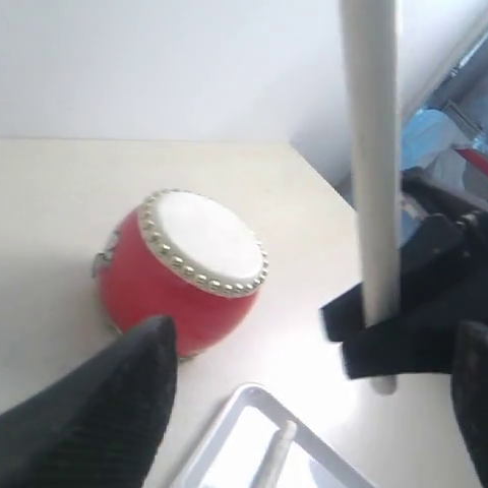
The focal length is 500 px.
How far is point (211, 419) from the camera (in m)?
0.433
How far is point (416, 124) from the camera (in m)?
1.947
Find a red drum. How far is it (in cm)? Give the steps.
Location: (181, 262)
Edges: (115, 229), (243, 318)
Size in pixels = √((243 − 115)² + (318 − 229)²) = 156 px
Real size ≈ 13.4 cm
Distance from the camera = focal length × real size / size in pixels = 500 × 13.4 / 156 = 42.9 cm
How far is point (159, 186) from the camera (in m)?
0.643
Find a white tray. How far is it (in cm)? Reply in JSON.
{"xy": [232, 421], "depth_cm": 44.0}
